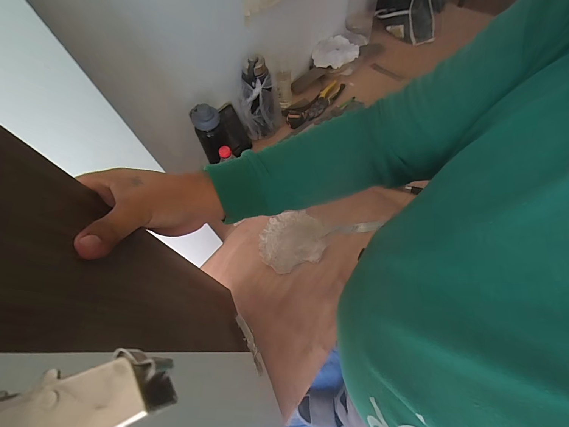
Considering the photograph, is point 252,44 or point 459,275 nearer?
point 459,275

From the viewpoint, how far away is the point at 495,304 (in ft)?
0.538

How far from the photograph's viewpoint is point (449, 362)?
0.621ft

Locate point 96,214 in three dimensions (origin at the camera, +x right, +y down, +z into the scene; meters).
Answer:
(-0.173, 0.001, 0.254)

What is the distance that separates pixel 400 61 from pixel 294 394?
1189 millimetres

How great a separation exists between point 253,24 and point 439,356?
850 mm

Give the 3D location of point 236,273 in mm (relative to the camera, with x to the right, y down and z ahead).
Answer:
(-128, 159, 738)

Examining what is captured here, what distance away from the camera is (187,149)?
0.765m

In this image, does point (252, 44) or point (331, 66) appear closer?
point (252, 44)

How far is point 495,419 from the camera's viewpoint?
0.160 m

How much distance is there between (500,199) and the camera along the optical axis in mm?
163

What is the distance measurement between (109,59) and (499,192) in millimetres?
703

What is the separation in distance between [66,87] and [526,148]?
3.651 feet

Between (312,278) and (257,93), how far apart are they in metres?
0.526

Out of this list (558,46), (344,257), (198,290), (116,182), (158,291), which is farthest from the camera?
(344,257)

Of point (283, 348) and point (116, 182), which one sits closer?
point (116, 182)

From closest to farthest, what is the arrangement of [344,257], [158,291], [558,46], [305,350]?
[558,46] < [158,291] < [305,350] < [344,257]

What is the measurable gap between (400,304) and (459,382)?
66mm

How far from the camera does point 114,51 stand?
56.4cm

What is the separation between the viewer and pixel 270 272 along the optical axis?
723 mm

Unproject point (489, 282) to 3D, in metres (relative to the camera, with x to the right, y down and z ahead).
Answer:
(0.125, 0.042, 0.168)

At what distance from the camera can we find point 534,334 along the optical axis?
145mm

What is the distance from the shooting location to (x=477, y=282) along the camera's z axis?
0.573 ft
